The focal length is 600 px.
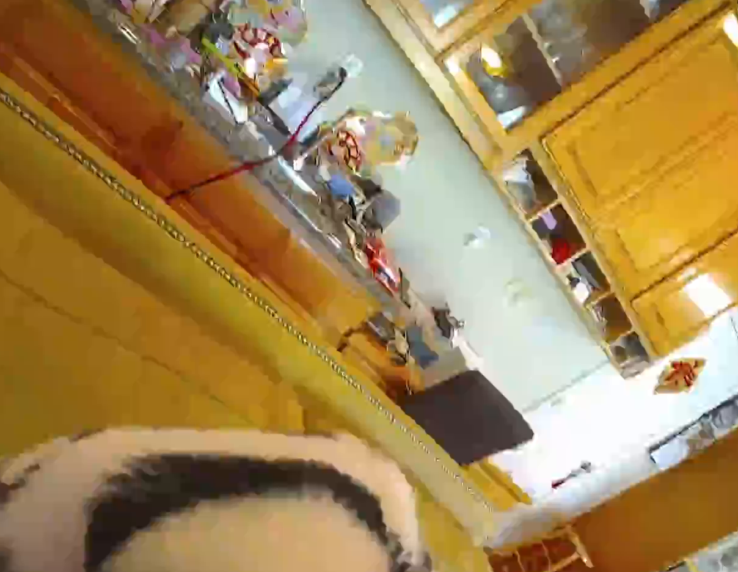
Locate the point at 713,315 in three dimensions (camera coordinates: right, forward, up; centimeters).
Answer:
(156.0, 264.7, -10.7)

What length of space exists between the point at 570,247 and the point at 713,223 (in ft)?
1.917

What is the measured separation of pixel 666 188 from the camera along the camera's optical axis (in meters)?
2.246

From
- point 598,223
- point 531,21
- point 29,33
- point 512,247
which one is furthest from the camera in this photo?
point 512,247

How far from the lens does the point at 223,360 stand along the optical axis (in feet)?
2.514

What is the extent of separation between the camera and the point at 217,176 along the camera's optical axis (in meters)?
1.586

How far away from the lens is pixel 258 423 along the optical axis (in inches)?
29.49

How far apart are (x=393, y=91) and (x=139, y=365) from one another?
1.791 m

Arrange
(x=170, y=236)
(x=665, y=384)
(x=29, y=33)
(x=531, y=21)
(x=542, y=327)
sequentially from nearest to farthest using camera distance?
(x=170, y=236), (x=29, y=33), (x=531, y=21), (x=542, y=327), (x=665, y=384)

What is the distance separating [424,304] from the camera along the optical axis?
2.681m

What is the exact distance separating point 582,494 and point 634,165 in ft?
8.042

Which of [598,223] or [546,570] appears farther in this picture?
[546,570]

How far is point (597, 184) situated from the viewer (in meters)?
2.197

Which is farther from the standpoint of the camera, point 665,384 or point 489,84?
point 665,384

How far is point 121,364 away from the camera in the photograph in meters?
0.635

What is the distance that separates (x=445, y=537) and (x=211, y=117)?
1164 mm

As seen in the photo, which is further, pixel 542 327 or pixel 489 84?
pixel 542 327

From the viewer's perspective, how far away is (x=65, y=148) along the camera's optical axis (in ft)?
2.383

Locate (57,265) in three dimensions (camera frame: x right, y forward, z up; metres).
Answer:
(-0.342, 0.629, 0.030)

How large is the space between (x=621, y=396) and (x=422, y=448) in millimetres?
2561

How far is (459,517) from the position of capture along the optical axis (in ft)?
4.070

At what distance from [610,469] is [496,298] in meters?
1.709

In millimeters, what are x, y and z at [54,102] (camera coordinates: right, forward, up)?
(-746, 1384, 458)
